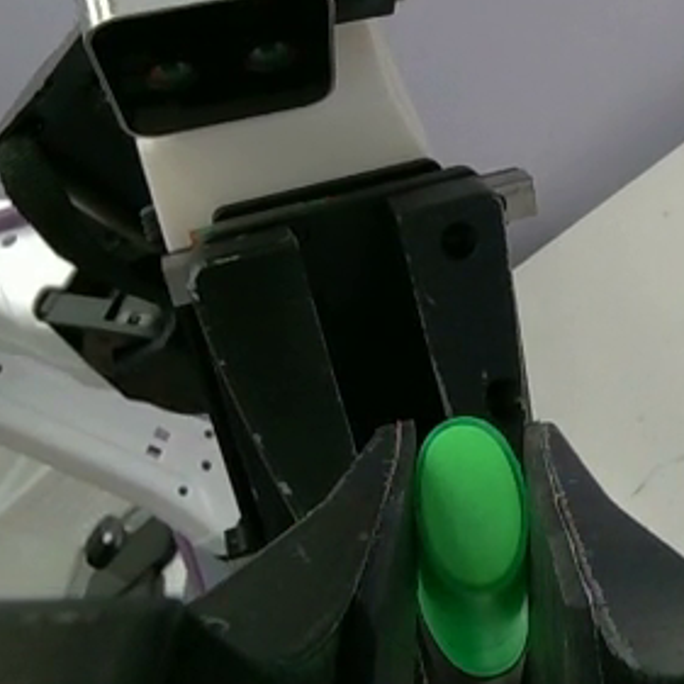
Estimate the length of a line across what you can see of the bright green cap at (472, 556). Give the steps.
Actual size ≈ 3.3 cm
Edge pixels: (472, 419), (472, 675)
Apparent size = 675 − 419 = 256 px
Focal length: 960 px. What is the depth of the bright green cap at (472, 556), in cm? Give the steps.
Depth = focal length × actual size ÷ apparent size = 960 × 3.3 ÷ 256 = 12.4 cm
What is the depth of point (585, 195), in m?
0.788
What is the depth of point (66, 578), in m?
0.915
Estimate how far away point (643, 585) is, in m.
0.080
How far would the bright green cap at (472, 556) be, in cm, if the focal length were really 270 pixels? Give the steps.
Depth = focal length × actual size ÷ apparent size = 270 × 3.3 ÷ 256 = 3.5 cm
